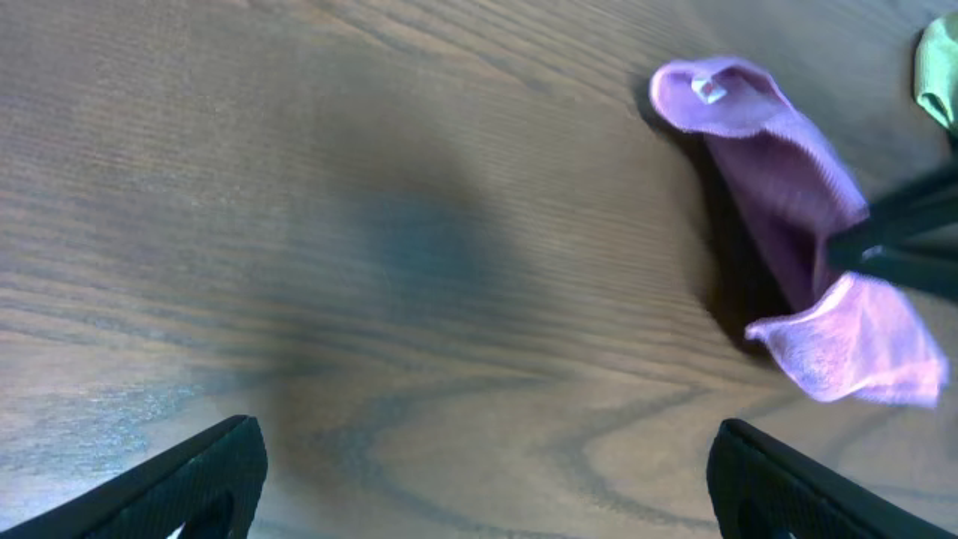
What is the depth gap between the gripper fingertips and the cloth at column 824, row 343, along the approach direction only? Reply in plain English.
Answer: The forward distance from the fingertips along the tool axis to the cloth at column 824, row 343 is 14.8 cm.
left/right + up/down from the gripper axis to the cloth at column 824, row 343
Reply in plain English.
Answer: To center the cloth at column 824, row 343 on the tool axis, the gripper moves 18.6 cm to the right and 7.9 cm down.
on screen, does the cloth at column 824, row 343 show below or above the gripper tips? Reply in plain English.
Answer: The cloth at column 824, row 343 appears above the gripper tips in the image.
